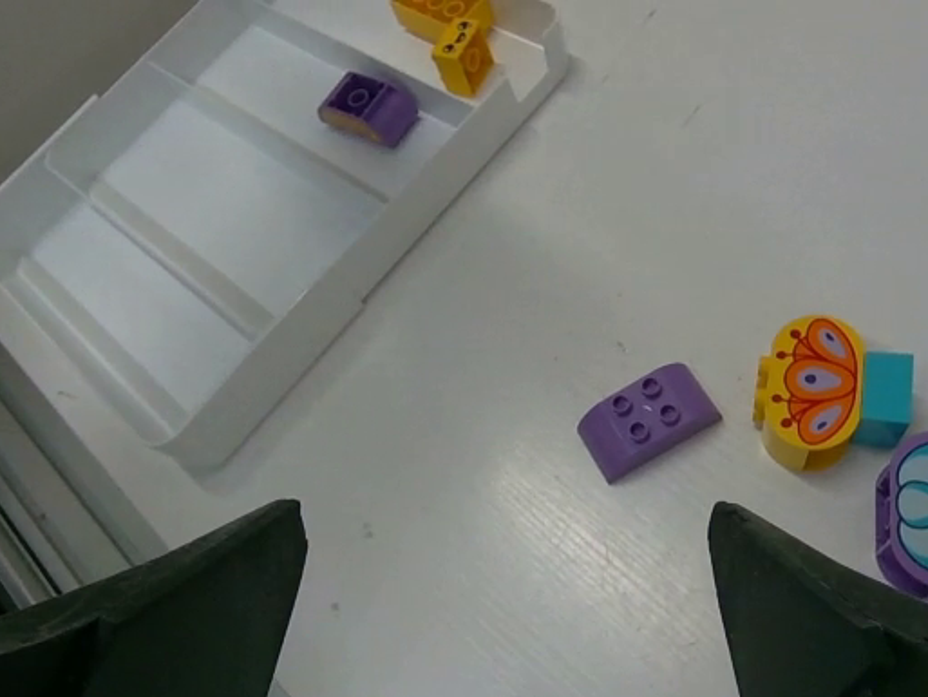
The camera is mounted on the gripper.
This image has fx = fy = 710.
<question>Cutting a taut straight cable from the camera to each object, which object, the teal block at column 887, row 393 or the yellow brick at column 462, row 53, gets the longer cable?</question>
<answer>the yellow brick</answer>
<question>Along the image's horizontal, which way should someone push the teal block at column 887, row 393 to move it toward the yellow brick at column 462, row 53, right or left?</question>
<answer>left</answer>
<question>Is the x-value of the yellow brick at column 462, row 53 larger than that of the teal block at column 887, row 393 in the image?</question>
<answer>no</answer>
